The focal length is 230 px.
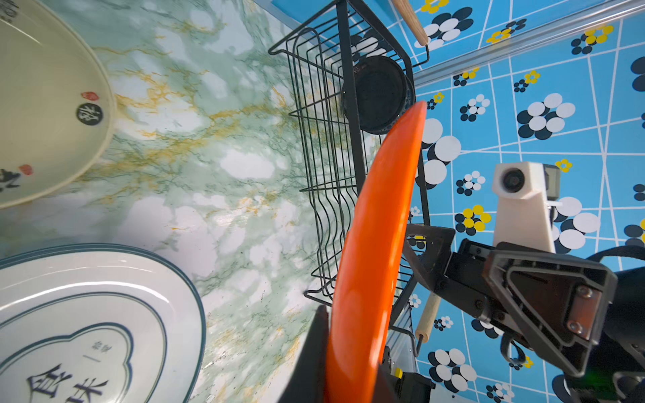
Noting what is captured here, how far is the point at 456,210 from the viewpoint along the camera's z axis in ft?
2.43

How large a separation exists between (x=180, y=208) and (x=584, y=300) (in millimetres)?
343

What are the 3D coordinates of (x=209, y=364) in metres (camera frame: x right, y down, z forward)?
(-0.145, 0.193, 0.264)

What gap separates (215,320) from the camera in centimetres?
27.3

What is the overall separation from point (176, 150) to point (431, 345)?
96.8 cm

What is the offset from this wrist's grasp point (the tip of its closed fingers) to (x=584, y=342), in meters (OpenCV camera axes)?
(0.143, 0.032, 0.033)

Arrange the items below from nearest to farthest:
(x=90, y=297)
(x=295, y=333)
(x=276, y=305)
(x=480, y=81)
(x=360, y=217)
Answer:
(x=360, y=217), (x=90, y=297), (x=276, y=305), (x=295, y=333), (x=480, y=81)

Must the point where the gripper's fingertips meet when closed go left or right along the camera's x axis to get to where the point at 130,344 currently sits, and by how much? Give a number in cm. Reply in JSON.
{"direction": "left", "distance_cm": 16.9}

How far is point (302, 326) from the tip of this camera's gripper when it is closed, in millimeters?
348

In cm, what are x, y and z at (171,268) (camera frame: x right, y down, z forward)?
(-14.8, 6.7, 20.6)

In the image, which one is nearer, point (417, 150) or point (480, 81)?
point (417, 150)

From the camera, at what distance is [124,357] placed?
0.18 m

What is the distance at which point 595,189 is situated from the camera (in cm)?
55.3

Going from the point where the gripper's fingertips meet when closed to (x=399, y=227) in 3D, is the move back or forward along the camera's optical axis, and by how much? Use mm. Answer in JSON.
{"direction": "back", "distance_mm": 34}

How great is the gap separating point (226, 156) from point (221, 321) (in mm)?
195

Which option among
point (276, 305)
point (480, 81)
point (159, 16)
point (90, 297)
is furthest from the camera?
point (480, 81)

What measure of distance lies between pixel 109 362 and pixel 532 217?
14.38 inches

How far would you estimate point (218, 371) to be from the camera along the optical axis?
0.27m

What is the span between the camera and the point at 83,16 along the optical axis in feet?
0.66

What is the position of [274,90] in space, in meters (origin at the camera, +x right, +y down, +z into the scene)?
(-0.099, -0.157, 0.381)

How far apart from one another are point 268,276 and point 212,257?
0.311ft

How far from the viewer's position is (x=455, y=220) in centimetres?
74.4

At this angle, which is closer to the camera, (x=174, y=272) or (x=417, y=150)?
(x=417, y=150)

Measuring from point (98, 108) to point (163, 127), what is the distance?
5.3 cm

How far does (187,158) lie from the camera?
261mm

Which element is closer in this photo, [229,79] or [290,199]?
[229,79]

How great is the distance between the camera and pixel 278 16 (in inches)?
16.19
